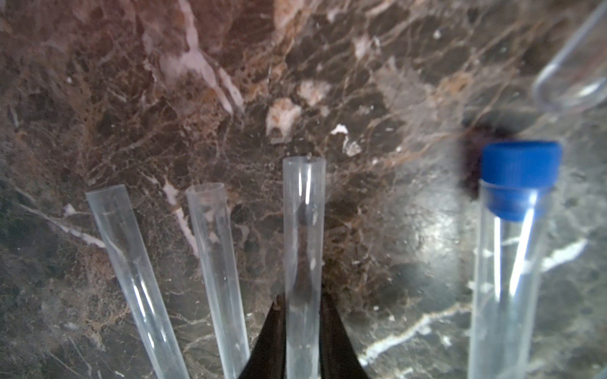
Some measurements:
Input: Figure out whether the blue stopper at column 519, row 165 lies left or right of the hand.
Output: The answer is right.
